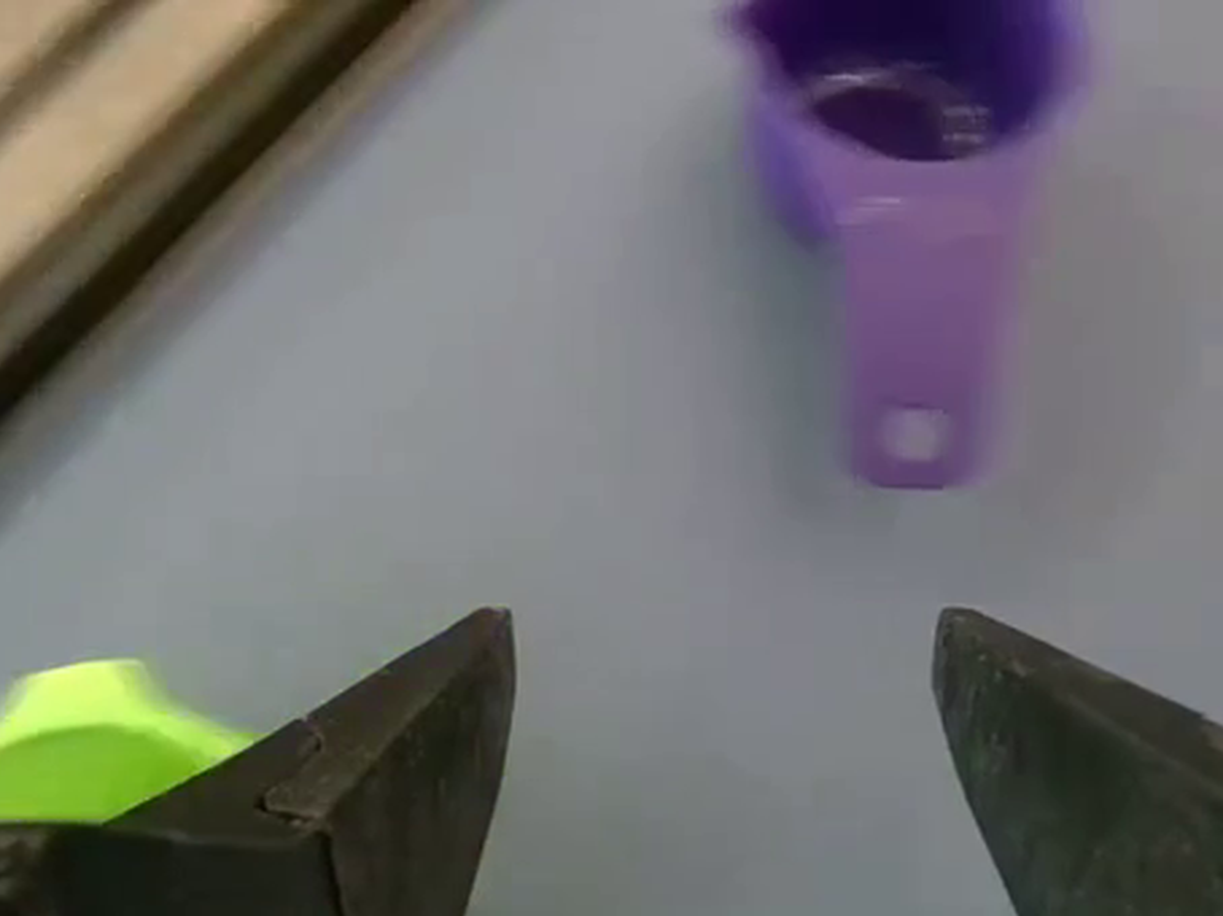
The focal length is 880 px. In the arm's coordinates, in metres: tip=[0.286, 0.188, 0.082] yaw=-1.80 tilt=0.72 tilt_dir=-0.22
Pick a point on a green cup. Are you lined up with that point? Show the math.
Green cup: at (87, 744)
Spot straight below the gripper: (700, 727)
Error right in the picture ≈ -0.111 m
Error up in the picture ≈ -0.008 m
Picture right, in the arm's axes = (cos(yaw), sin(yaw)) = (cos(-1.80), sin(-1.80)) = (-0.227, -0.974)
Picture up, in the arm's axes = (-sin(yaw), cos(yaw)) = (0.974, -0.227)
Move = error right * picture right + error up * picture up = -0.111 * (-0.227, -0.974) + (-0.008) * (0.974, -0.227) = (0.017, 0.110) m
Goal = tip + move = (0.286, 0.188) + (0.017, 0.110) = (0.303, 0.298) m
Distance to move = sqrt(0.017^2 + 0.110^2) = 0.111 m
Lined up (within 0.02 m)? 0.111 >= 0.02, so no
